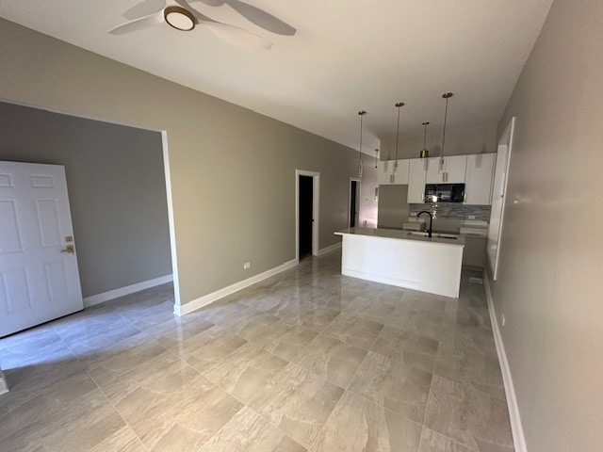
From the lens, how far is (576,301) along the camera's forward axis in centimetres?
100

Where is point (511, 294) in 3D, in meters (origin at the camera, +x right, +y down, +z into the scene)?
(1.87, 0.61, 2.16)

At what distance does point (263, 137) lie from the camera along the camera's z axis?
13.7 ft

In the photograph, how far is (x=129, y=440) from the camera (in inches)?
61.7

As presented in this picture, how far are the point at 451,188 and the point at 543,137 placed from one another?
136 inches

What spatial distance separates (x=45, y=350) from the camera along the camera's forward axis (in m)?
2.46

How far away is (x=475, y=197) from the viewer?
15.0 ft

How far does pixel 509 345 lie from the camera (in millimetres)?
2043

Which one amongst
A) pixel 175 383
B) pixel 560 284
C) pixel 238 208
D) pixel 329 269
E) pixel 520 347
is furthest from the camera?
pixel 329 269

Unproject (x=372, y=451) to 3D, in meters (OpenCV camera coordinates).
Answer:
(0.44, 1.38, 1.49)

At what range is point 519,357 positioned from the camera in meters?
1.72

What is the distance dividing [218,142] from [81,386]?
296 centimetres

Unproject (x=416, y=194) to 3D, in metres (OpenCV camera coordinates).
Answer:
(2.46, -0.67, 5.18)

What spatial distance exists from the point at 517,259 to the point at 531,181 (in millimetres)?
669

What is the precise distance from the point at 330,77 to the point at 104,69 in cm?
227

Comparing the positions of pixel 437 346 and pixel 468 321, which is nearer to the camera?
pixel 437 346

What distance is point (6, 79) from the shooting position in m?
1.84

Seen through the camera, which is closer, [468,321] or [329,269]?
[468,321]

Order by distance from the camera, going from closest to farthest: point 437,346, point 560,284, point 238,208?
1. point 560,284
2. point 437,346
3. point 238,208

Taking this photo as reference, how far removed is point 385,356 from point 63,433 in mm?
2513

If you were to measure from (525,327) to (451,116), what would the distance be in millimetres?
3676

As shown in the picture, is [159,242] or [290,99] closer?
[290,99]

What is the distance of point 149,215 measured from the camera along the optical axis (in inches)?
163
